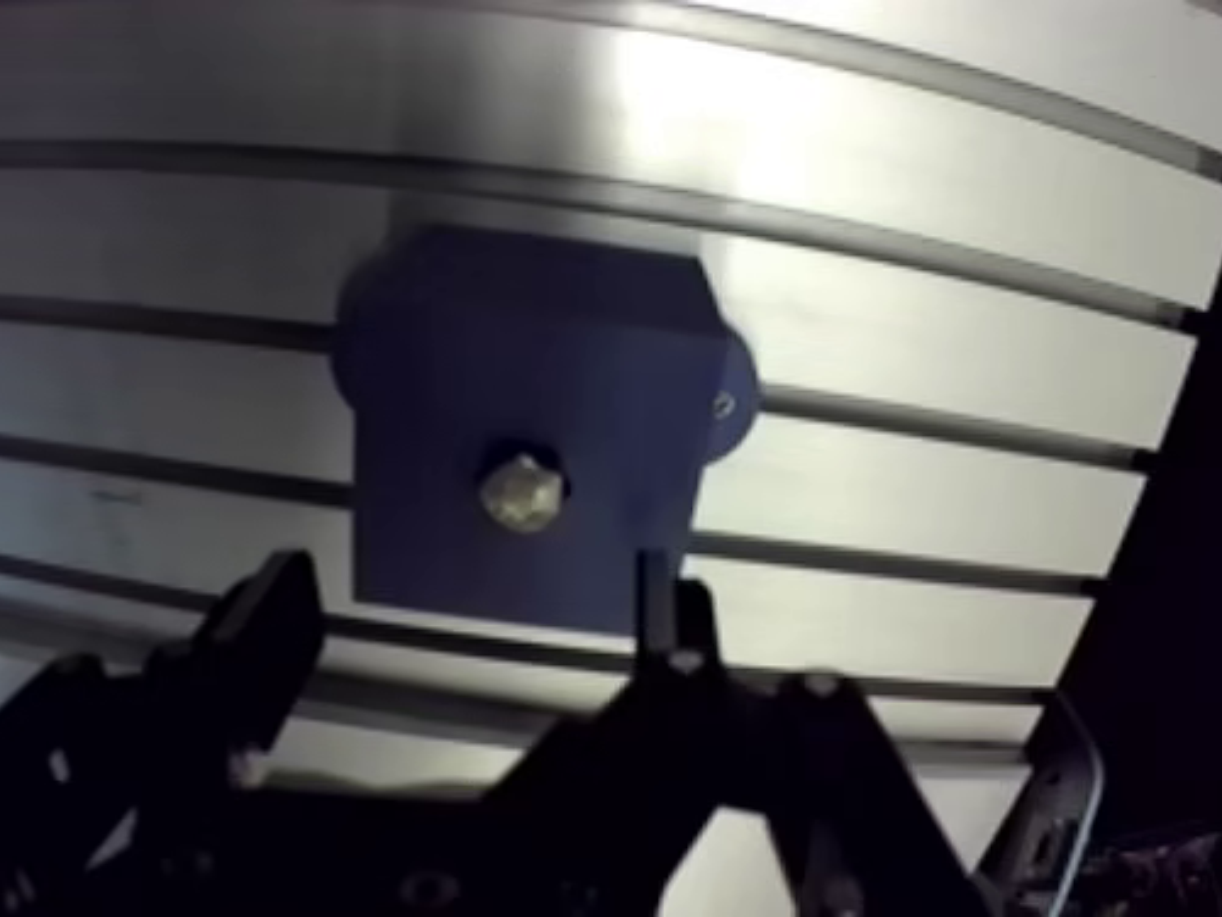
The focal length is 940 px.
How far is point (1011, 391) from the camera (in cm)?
26.6
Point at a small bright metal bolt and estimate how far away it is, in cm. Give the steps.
Location: (520, 491)
Opposite edges: (490, 475), (557, 515)
Size in pixels = √((557 − 490)² + (515 − 475)²) = 78 px
Real size ≈ 1.6 cm
Depth = focal length × real size ÷ size in pixels = 940 × 1.6 ÷ 78 = 19.3 cm
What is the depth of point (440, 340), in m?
0.183
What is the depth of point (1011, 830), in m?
0.348
